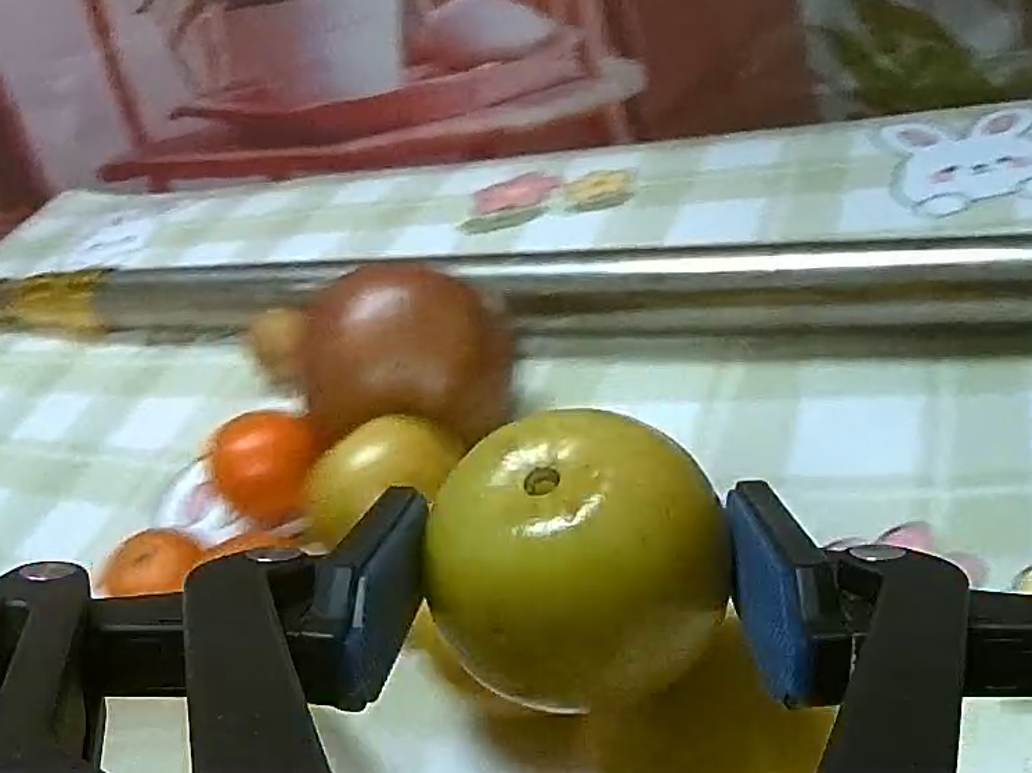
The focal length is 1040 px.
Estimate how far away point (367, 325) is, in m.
0.29
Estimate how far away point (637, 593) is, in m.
0.12
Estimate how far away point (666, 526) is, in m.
0.12
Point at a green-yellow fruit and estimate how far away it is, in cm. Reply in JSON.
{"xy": [573, 537], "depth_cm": 12.3}
